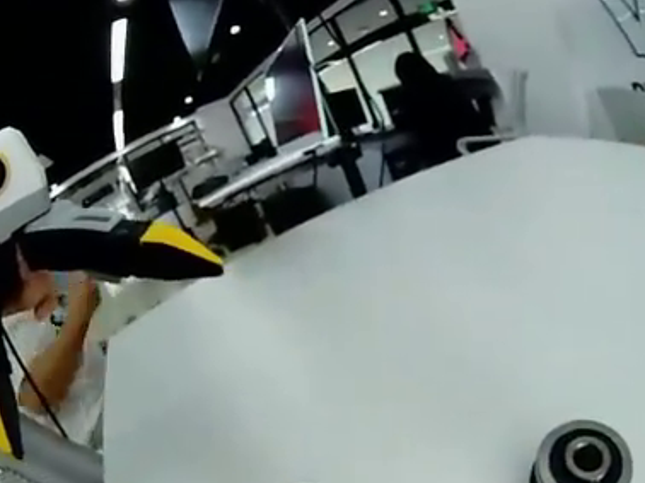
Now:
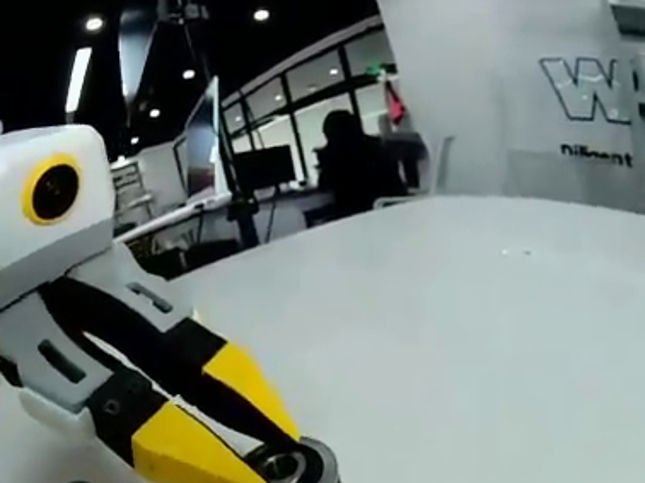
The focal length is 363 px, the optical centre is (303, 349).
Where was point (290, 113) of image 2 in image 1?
[347, 57]
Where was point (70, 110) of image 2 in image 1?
[117, 80]
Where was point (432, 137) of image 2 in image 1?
[504, 73]
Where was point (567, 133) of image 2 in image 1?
[636, 71]
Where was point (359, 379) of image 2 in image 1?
[582, 349]
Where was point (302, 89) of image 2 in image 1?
[354, 33]
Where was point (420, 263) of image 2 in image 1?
[567, 214]
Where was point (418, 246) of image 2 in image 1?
[553, 194]
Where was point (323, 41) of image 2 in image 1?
out of view
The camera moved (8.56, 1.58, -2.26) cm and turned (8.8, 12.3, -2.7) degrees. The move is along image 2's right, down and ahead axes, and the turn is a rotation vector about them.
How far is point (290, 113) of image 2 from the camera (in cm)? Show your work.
Match in image 1: (347, 57)
Lens distortion: too large to triangulate
Depth by eye ≈ 363.6 cm
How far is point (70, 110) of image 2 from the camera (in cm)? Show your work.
Match in image 1: (117, 80)
Lens distortion: too large to triangulate
Depth by eye ≈ 248.3 cm
